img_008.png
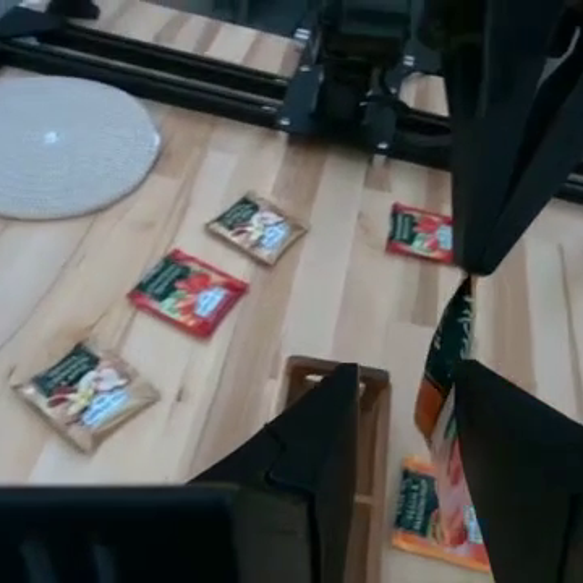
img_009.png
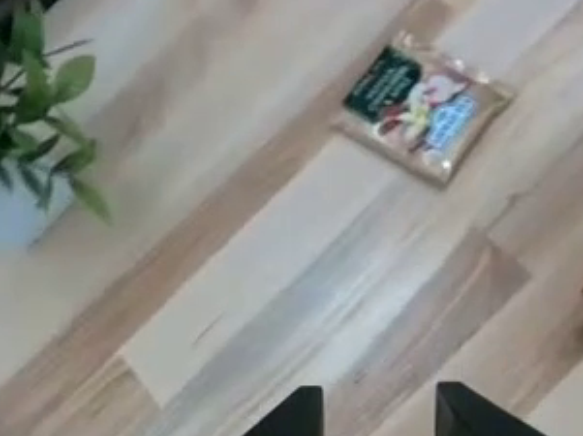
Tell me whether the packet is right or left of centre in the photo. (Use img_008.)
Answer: left
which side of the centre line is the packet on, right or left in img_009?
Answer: right
